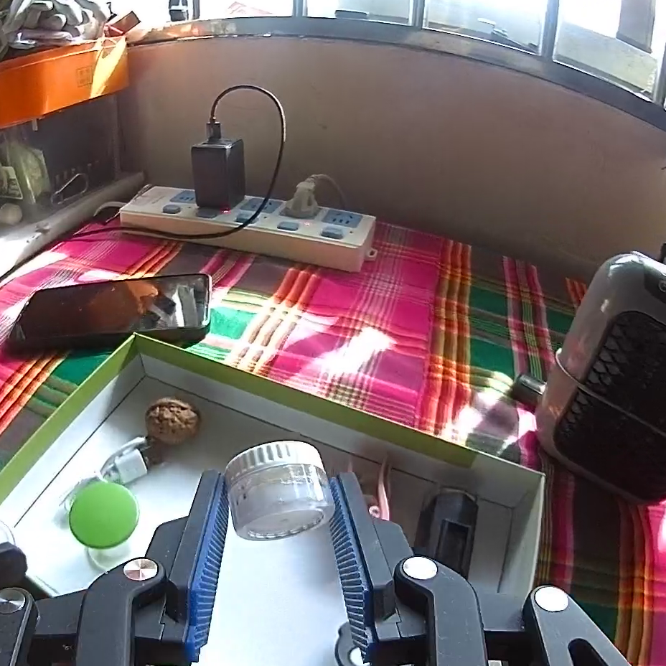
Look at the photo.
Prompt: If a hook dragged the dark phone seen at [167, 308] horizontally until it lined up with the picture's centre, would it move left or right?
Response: right

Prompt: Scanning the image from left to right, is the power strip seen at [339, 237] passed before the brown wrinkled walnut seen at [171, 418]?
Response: no

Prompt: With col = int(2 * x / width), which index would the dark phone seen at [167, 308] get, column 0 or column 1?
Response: column 0

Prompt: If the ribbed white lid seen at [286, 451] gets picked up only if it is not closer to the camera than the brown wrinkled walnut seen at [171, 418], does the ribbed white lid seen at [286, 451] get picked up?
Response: no

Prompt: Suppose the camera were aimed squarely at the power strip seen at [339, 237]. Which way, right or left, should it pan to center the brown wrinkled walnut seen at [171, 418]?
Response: left

